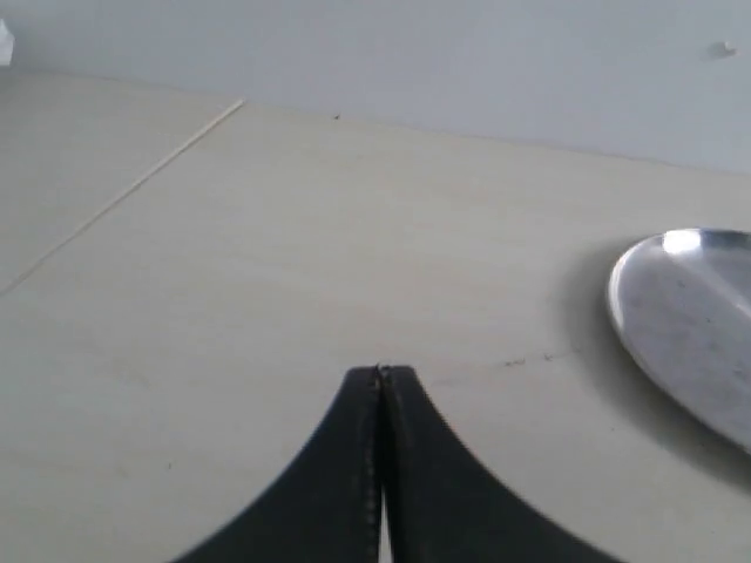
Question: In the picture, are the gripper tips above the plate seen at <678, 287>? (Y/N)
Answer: N.

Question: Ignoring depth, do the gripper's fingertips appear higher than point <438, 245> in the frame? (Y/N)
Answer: N.

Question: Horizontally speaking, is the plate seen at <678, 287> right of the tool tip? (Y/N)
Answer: Y.

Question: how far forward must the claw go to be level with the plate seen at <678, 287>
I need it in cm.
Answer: 30.9cm.

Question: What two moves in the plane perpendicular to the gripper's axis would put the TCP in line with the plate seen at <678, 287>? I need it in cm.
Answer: 23.3cm right; 10.8cm down.

